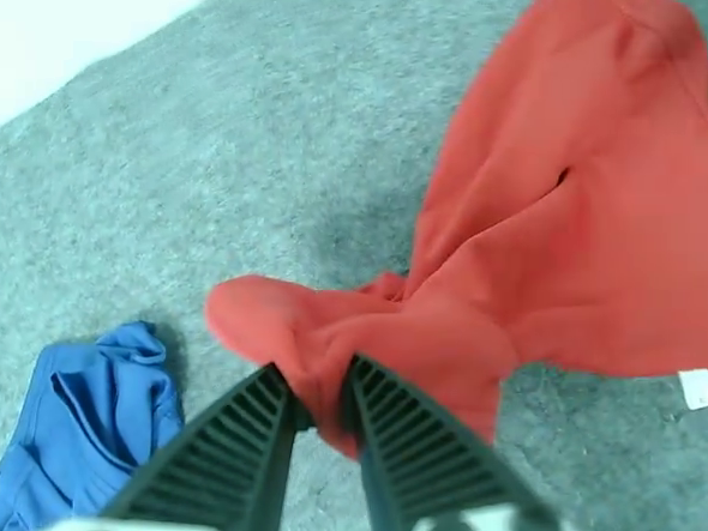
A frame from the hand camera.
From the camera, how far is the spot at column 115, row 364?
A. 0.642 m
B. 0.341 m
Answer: B.
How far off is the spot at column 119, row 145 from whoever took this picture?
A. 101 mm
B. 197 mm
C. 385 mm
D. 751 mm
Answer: C.
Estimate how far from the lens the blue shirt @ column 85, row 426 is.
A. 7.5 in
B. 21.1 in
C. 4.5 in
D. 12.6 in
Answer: D.
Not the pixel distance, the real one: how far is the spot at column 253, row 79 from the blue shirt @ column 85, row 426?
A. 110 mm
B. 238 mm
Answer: B.
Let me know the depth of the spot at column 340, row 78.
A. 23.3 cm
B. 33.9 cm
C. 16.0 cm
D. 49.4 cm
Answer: B.
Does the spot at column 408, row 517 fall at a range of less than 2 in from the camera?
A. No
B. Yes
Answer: A.
